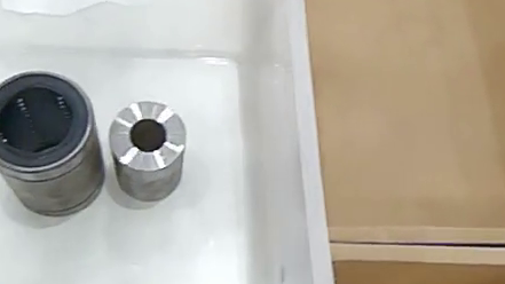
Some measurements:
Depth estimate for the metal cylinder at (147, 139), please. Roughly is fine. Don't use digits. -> two hundred eighty-eight millimetres
